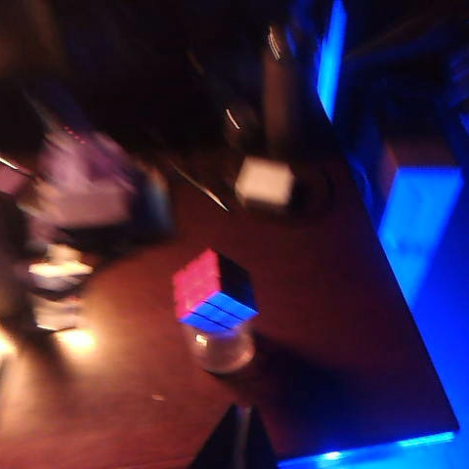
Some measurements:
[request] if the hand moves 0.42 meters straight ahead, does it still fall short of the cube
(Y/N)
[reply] N
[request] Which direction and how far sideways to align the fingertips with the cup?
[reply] Left by 0.065 meters
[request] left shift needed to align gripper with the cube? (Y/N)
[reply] Y
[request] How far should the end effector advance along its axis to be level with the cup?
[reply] 0.306 meters
